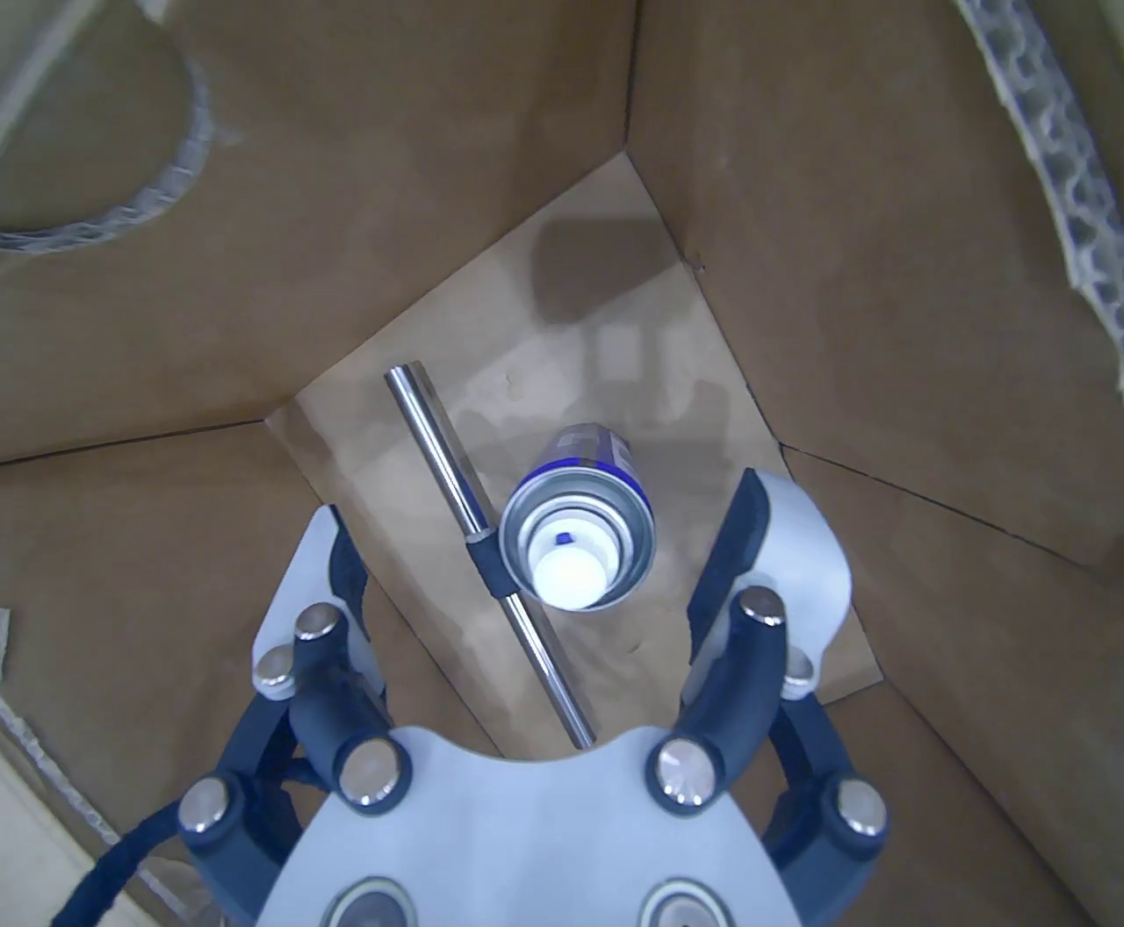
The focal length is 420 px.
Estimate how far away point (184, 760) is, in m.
0.13
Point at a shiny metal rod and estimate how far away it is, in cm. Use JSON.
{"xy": [419, 404], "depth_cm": 20.0}
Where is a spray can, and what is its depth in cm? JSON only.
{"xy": [575, 526], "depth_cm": 10.4}
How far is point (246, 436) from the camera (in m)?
0.21
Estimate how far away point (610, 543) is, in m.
0.10
